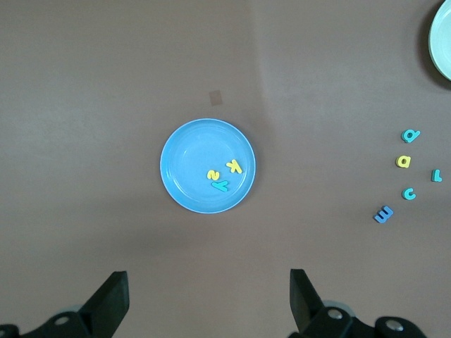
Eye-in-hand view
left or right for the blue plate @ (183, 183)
left
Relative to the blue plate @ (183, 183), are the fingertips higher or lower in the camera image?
lower
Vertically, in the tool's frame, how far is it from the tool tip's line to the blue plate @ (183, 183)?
up 0.1 cm
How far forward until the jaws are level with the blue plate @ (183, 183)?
42.2 cm
